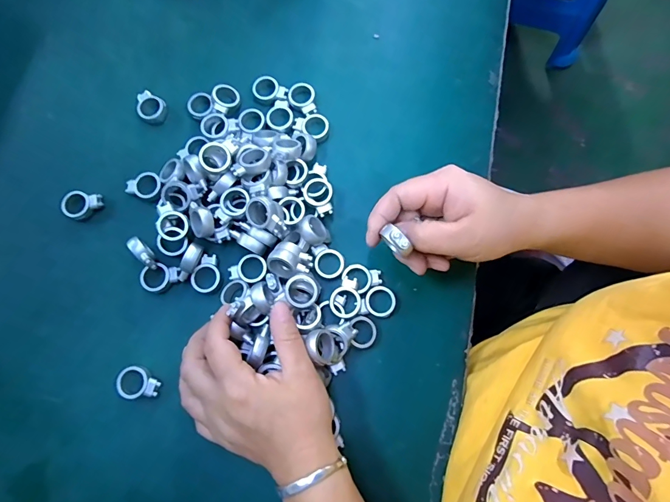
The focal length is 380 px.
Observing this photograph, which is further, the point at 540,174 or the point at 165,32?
the point at 540,174

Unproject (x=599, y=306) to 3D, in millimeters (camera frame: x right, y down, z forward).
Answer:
(161, 34, 231)

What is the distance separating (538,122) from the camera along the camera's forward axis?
3.829 feet

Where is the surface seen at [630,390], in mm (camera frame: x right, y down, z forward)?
(146, 69, 187)

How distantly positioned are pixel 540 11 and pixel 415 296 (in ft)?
3.65

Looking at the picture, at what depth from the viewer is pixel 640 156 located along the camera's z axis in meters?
1.13

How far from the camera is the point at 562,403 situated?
0.21 m

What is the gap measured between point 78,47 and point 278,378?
1.349 feet

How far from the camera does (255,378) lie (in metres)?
0.26

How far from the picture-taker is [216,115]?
14.01 inches

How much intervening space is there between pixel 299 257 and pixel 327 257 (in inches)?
1.32

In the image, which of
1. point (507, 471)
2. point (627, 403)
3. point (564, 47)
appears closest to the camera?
point (627, 403)

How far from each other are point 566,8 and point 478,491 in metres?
1.25

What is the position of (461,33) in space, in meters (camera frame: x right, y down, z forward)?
(0.131, -0.226, 0.393)

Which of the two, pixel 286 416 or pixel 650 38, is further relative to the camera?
pixel 650 38

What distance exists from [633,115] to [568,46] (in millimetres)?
292

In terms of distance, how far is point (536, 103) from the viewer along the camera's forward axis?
1.16m

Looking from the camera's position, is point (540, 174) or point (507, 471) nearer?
point (507, 471)

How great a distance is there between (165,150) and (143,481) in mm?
290

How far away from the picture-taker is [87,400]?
0.32 meters

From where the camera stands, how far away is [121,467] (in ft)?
1.01

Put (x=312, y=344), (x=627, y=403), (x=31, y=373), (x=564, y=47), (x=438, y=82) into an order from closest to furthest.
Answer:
(x=627, y=403) → (x=312, y=344) → (x=31, y=373) → (x=438, y=82) → (x=564, y=47)

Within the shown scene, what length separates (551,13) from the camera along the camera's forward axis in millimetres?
1038
